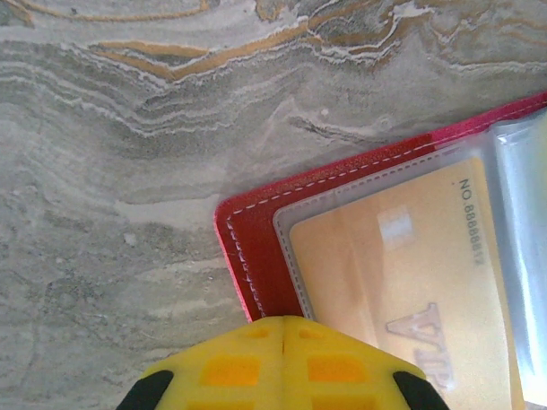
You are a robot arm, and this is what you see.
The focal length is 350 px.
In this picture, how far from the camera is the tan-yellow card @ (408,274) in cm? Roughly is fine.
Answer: about 9 centimeters
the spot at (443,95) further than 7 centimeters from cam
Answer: yes
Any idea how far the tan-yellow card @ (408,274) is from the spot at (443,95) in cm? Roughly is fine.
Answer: about 5 centimeters
